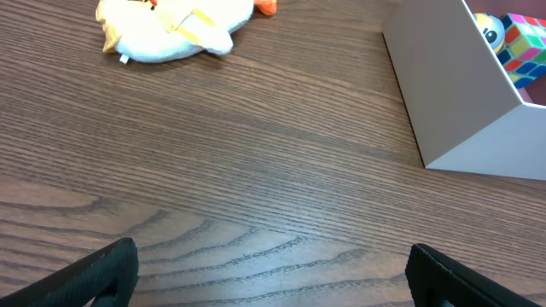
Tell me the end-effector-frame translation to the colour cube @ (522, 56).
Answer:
27.3 cm right, 3.6 cm up, 24.8 cm forward
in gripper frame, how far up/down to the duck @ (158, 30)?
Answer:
6.5 cm up
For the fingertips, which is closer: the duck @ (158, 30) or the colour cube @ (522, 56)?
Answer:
the duck
